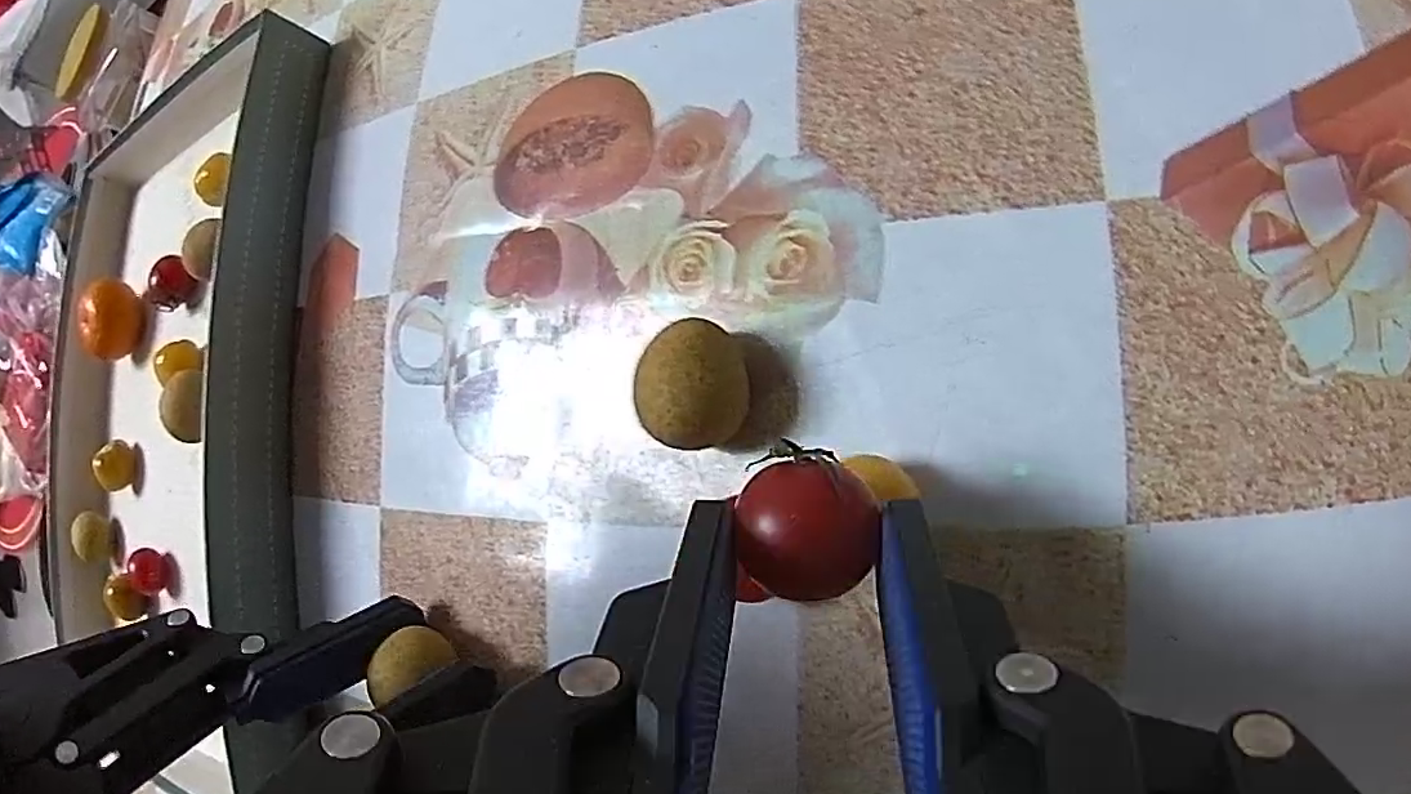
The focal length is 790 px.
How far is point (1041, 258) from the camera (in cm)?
15.2
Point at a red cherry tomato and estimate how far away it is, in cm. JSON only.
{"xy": [807, 527], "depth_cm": 11.1}
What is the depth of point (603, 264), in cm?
18.9
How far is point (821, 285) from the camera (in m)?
0.168
